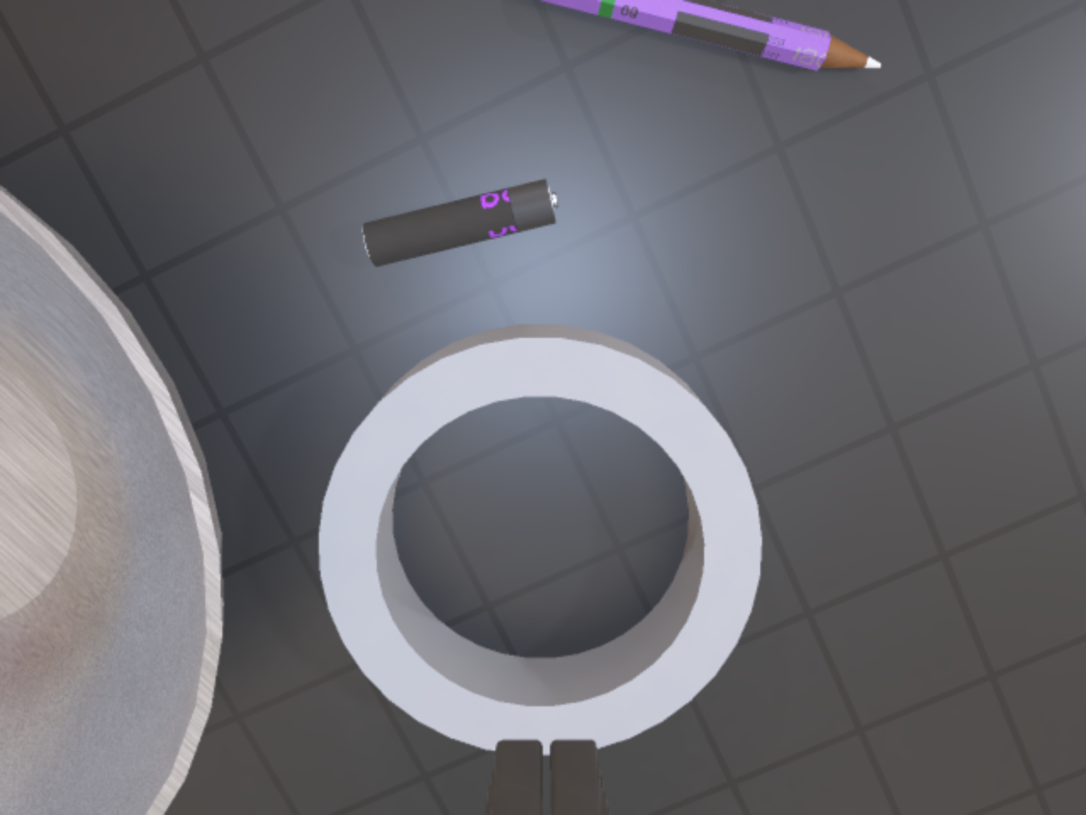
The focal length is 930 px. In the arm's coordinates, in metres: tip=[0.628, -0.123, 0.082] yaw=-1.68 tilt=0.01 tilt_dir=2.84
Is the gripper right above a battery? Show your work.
Battery: pixel (460, 223)
Spot straight below the gripper: (545, 517)
Offset right in the image: about -0.019 m
Offset up in the image: about 0.074 m
Image right, in the arm's axes = (cos(yaw), sin(yaw)) = (cos(-1.68), sin(-1.68)) = (-0.109, -0.994)
Image up, in the arm's axes = (-sin(yaw), cos(yaw)) = (0.994, -0.109)
Move = offset right * image right + offset up * image up = -0.019 * (-0.109, -0.994) + 0.074 * (0.994, -0.109) = (0.076, 0.011) m
New position = tip + move = (0.628, -0.123) + (0.076, 0.011) = (0.704, -0.112) m
Distance to move = sqrt(0.076^2 + 0.011^2) = 0.077 m
Lined up (within 0.02 m)? 0.077 >= 0.02, so no
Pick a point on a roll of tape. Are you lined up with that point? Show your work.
Roll of tape: pixel (513, 685)
Spot straight below the gripper: (545, 517)
Offset right in the image: about -0.009 m
Offset up in the image: about -0.038 m
Image right, in the arm's axes = (cos(yaw), sin(yaw)) = (cos(-1.68), sin(-1.68)) = (-0.109, -0.994)
Image up, in the arm's axes = (-sin(yaw), cos(yaw)) = (0.994, -0.109)
Move = offset right * image right + offset up * image up = -0.009 * (-0.109, -0.994) + (-0.038) * (0.994, -0.109) = (-0.037, 0.013) m
New position = tip + move = (0.628, -0.123) + (-0.037, 0.013) = (0.591, -0.110) m
Distance to move = sqrt((-0.037)^2 + 0.013^2) = 0.039 m
Lined up (within 0.02 m)? 0.039 >= 0.02, so no
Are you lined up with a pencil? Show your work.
Pencil: pixel (732, 29)
Spot straight below the gripper: (545, 517)
Offset right in the image: about 0.042 m
Offset up in the image: about 0.116 m
Image right, in the arm's axes = (cos(yaw), sin(yaw)) = (cos(-1.68), sin(-1.68)) = (-0.109, -0.994)
Image up, in the arm's axes = (-sin(yaw), cos(yaw)) = (0.994, -0.109)
Move = offset right * image right + offset up * image up = 0.042 * (-0.109, -0.994) + 0.116 * (0.994, -0.109) = (0.111, -0.054) m
New position = tip + move = (0.628, -0.123) + (0.111, -0.054) = (0.739, -0.177) m
Distance to move = sqrt(0.111^2 + (-0.054)^2) = 0.123 m
Lined up (within 0.02 m)? 0.123 >= 0.02, so no
